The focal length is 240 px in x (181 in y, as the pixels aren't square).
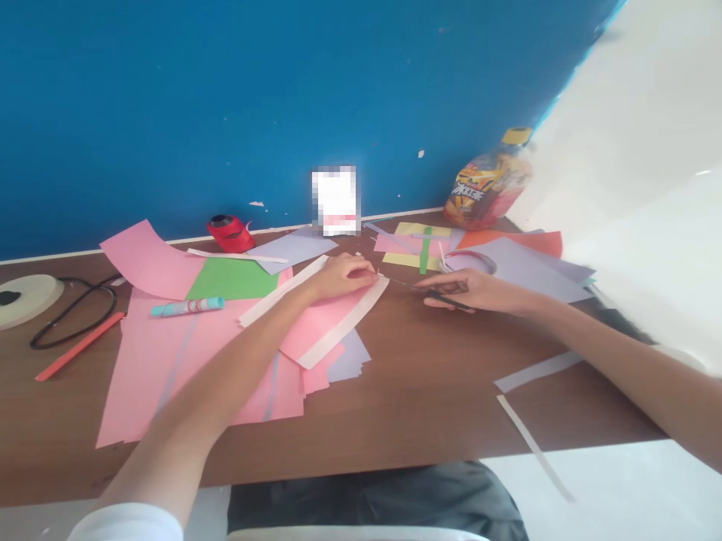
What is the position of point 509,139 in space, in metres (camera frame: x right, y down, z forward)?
(0.202, -0.242, 0.362)

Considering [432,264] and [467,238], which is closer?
[432,264]

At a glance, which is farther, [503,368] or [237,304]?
[237,304]

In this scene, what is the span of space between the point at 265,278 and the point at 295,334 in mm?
151

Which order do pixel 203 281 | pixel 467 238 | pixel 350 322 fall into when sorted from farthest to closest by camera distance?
pixel 467 238
pixel 203 281
pixel 350 322

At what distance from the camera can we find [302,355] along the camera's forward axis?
30.2 centimetres

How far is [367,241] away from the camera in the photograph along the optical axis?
1.568 feet

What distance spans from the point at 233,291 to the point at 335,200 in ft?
0.95

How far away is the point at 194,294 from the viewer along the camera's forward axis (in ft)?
1.21

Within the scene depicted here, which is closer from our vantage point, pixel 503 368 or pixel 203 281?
pixel 503 368

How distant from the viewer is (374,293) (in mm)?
371

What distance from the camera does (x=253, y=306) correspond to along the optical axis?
0.35 m

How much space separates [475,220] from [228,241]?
1.493ft

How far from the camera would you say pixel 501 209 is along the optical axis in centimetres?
44.3

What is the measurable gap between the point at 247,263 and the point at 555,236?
533mm

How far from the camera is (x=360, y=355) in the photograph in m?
0.32

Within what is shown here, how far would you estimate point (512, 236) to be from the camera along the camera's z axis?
1.540ft

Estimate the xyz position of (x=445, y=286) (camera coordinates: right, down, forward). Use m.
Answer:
(0.122, 0.031, 0.371)

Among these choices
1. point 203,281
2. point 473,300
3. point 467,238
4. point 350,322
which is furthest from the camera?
point 467,238

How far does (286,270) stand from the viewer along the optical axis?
1.369 feet

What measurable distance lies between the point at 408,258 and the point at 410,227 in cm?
11.0

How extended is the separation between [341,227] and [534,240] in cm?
33.3

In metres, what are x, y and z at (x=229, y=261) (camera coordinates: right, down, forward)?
(-0.257, -0.025, 0.429)
